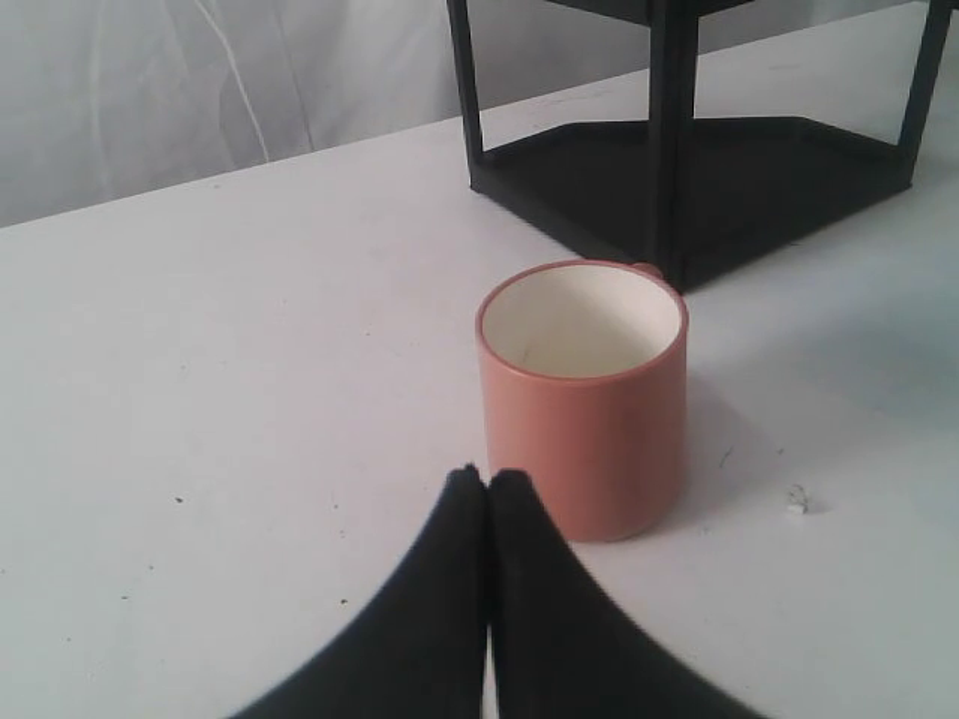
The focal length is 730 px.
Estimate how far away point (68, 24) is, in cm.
67.8
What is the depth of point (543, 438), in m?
0.268
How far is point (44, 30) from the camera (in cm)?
67.4
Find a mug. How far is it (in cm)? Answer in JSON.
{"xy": [580, 337], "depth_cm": 32.7}
